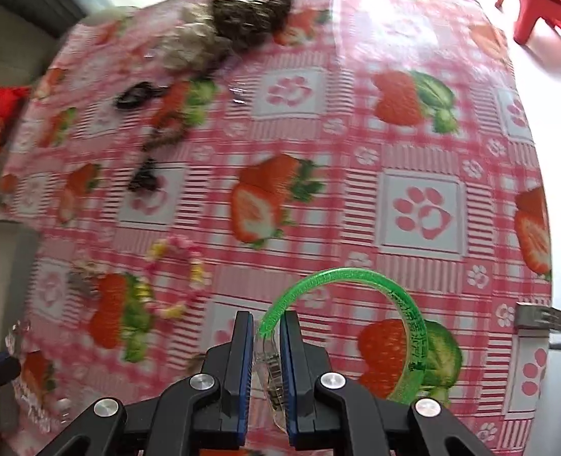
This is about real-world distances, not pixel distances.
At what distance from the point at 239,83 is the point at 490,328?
0.341 meters

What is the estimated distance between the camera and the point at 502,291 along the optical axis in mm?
198

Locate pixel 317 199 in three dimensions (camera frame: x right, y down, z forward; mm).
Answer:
(30, -23, 254)

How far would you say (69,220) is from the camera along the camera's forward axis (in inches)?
12.55

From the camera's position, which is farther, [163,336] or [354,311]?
[163,336]

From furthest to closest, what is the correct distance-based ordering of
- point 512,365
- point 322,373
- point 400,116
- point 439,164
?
point 400,116 > point 439,164 > point 512,365 > point 322,373

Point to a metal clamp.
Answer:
(549, 321)

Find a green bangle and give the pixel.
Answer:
[399, 298]

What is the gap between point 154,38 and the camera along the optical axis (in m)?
0.413

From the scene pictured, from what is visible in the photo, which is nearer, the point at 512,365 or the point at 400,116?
the point at 512,365

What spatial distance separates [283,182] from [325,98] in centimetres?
10.1

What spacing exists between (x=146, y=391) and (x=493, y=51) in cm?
52.3

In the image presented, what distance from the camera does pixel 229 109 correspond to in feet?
1.024

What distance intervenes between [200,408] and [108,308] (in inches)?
9.87

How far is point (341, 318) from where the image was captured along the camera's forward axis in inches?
8.62

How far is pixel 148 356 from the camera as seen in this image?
0.242 metres

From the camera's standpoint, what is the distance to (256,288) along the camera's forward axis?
0.241 metres

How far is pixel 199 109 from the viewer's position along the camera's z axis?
1.058ft

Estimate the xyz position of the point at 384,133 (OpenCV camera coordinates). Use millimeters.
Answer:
(93, -85, 262)
